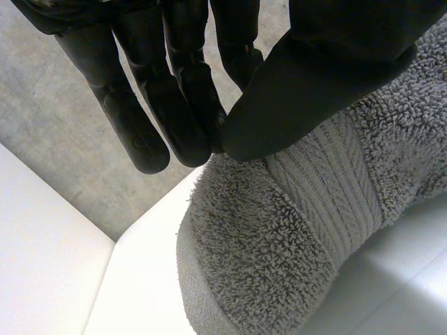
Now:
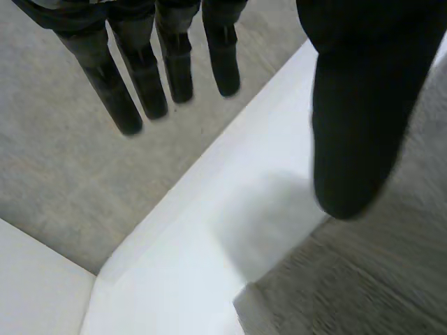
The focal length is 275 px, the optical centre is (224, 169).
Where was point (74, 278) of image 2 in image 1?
[98, 241]
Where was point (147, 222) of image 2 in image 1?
[163, 202]
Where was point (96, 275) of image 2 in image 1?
[115, 242]
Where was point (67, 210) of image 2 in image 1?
[99, 184]
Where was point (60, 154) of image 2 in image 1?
[99, 137]
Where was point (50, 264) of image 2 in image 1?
[81, 226]
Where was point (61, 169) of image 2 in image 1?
[98, 149]
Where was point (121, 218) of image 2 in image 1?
[141, 197]
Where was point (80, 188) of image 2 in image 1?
[112, 167]
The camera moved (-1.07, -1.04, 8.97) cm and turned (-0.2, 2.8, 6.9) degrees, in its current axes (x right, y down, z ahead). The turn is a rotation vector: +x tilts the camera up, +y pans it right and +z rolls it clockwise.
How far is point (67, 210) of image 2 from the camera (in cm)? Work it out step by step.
Same point in image 1: (99, 184)
Lens distortion: small
Without the rotation = (99, 184) rotated by (0.2, -2.8, -6.9) degrees = (85, 199)
Disparity in x = 85 - 67 = 18 px
Pixels from centre = 85 - 224 = -139 px
Depth = (focal length * move right - pixels from centre * move ahead) / disparity = (275 * (-1.07) - (-139) * 8.97) / 18 = (-294.25 - (-1246.83)) / 18 = 952.58 / 18 = 52.9 cm
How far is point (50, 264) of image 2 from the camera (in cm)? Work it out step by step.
Same point in image 1: (81, 226)
Lens distortion: small
Without the rotation = (81, 226) rotated by (0.2, -2.8, -6.9) degrees = (72, 245)
Disparity in x = 72 - 50 = 22 px
Pixels from centre = 72 - 224 = -152 px
Depth = (focal length * move right - pixels from centre * move ahead) / disparity = (275 * (-1.07) - (-152) * 8.97) / 22 = (-294.25 - (-1363.44)) / 22 = 1069.19 / 22 = 48.6 cm
